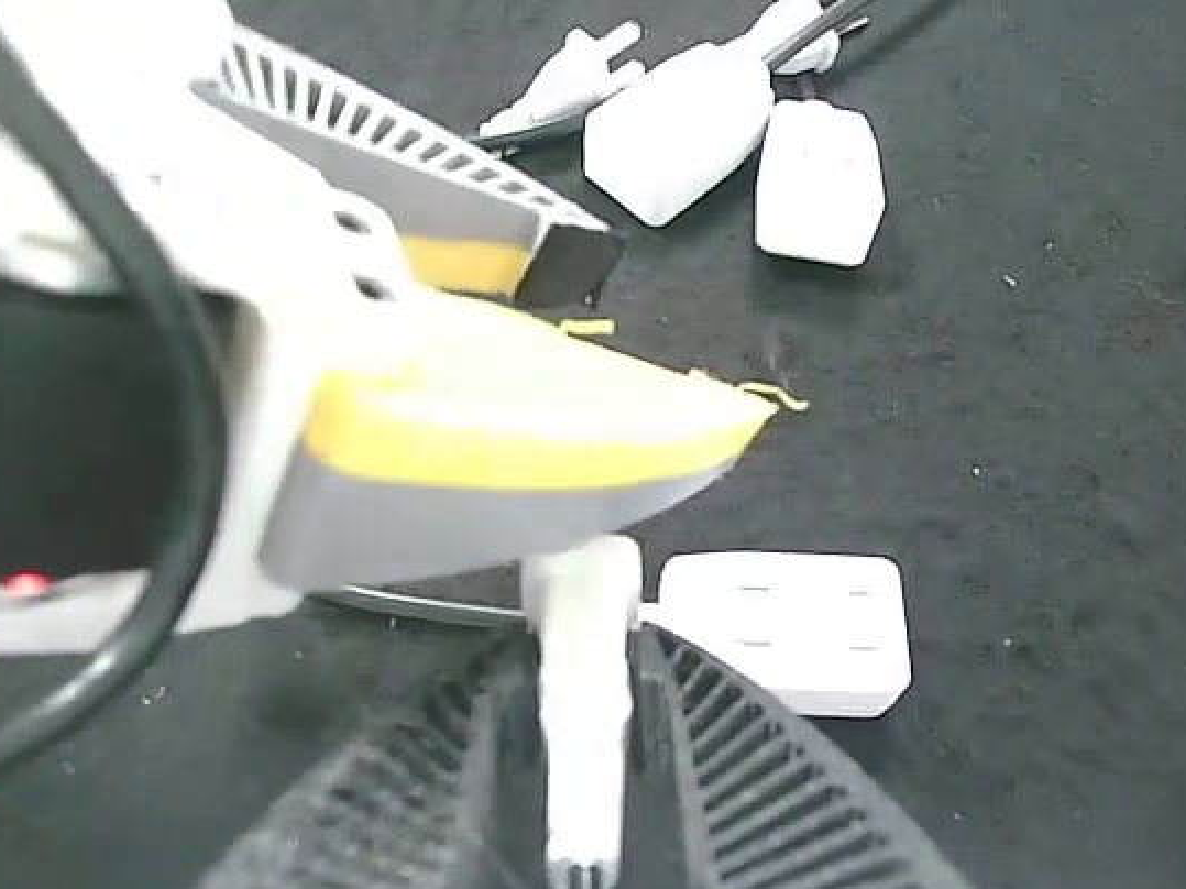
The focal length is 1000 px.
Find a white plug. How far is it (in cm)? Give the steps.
Position in the image: (821, 199)
Endpoints: (760, 172), (886, 193)
Size in pixels = √((886 − 760)² + (193 − 172)²) = 128 px
Actual size ≈ 3.3 cm
Depth = focal length × actual size ÷ size in pixels = 1000 × 3.3 ÷ 128 = 25.8 cm
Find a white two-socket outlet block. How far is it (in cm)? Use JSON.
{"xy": [813, 626], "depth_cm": 19.9}
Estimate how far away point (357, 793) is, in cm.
8.9
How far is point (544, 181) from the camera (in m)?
0.280
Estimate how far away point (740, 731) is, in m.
0.106
